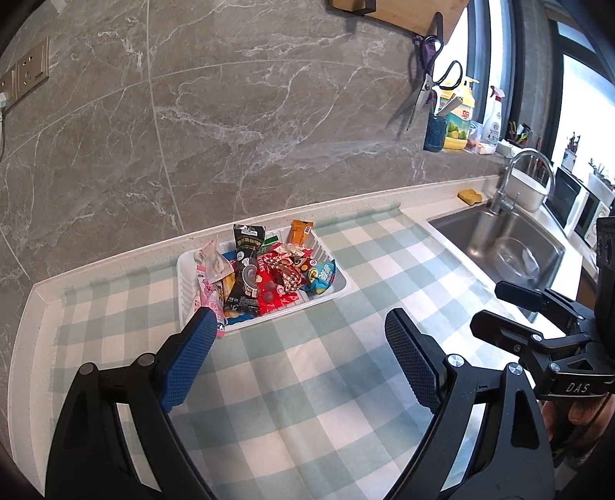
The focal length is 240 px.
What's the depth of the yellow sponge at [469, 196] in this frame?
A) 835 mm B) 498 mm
A) 835 mm
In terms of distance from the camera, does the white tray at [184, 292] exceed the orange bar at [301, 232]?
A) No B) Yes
A) No
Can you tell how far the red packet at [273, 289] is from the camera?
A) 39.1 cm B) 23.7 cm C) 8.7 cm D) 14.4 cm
A) 39.1 cm
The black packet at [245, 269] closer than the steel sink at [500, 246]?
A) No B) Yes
B) Yes
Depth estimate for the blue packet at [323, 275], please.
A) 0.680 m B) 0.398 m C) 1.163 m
B) 0.398 m
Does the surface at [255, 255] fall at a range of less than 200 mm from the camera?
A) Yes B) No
B) No
